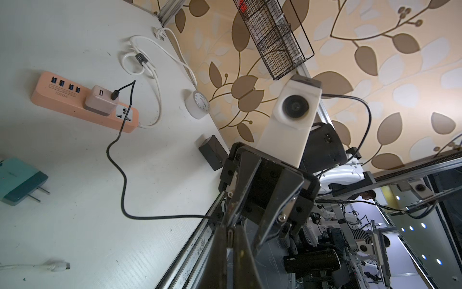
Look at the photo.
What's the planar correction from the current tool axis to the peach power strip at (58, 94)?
Left: 28.9 cm; up: 3.5 cm.

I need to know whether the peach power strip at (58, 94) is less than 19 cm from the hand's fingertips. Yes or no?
No.

